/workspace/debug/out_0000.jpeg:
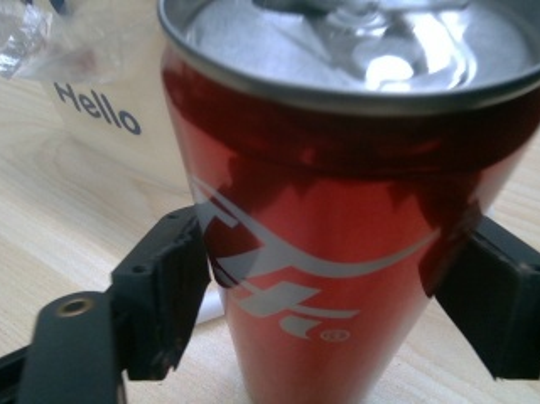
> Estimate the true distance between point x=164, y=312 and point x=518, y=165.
approximately 25.8 cm
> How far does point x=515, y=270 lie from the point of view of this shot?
approximately 6.6 cm
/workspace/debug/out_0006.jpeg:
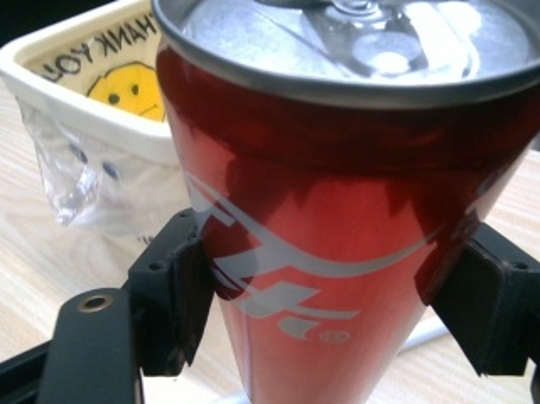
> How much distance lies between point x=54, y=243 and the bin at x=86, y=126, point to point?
approximately 16.5 cm
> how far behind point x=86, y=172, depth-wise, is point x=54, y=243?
approximately 9.2 cm
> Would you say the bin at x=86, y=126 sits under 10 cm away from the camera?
no
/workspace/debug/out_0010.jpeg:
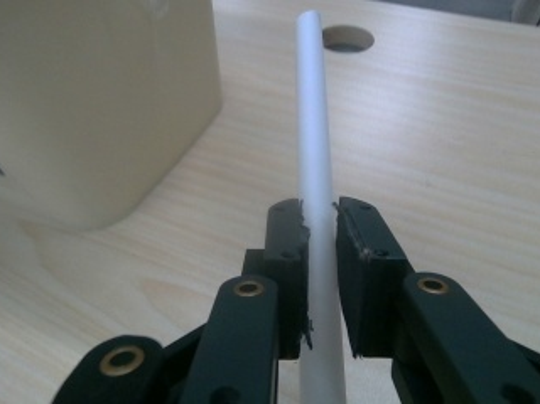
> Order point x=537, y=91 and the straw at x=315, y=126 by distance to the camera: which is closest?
the straw at x=315, y=126
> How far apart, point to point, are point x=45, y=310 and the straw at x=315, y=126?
approximately 15.0 cm
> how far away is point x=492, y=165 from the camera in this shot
approximately 21.9 cm
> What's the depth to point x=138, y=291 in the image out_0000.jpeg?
approximately 6.8 cm
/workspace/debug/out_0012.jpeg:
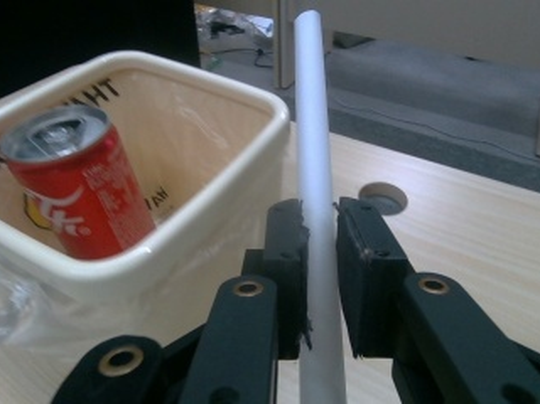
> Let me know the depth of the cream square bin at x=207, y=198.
approximately 16.8 cm
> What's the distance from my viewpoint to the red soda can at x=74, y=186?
approximately 19.3 cm
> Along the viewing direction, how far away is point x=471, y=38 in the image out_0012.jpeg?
approximately 131.4 cm
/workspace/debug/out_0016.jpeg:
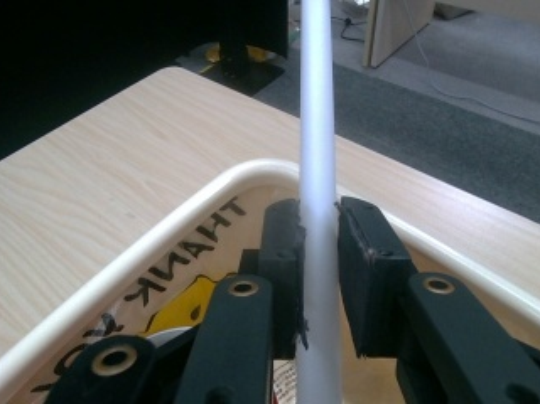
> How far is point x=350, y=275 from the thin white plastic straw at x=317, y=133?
approximately 5.6 cm
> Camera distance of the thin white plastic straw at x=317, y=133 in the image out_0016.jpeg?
approximately 12.4 cm
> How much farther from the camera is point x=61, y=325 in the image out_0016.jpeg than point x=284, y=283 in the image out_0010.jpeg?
4.9 cm
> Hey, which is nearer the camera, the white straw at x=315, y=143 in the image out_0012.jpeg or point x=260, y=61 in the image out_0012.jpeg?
the white straw at x=315, y=143 in the image out_0012.jpeg
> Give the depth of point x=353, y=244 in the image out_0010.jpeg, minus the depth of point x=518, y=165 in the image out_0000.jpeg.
-15.8 cm
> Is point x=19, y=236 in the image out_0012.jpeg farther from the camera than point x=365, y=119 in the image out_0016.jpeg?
no
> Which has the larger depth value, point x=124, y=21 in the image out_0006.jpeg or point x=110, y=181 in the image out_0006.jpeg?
point x=124, y=21 in the image out_0006.jpeg
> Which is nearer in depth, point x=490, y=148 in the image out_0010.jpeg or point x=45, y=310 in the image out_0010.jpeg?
point x=45, y=310 in the image out_0010.jpeg
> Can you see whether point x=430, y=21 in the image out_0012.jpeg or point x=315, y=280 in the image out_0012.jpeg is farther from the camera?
point x=430, y=21 in the image out_0012.jpeg
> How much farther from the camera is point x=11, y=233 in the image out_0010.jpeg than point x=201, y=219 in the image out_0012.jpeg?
3.6 cm
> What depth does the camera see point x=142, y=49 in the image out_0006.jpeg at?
approximately 29.3 cm
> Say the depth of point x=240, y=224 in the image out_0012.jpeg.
approximately 20.6 cm
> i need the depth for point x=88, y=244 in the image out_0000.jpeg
approximately 20.4 cm
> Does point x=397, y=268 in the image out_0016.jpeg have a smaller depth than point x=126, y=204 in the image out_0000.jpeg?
yes
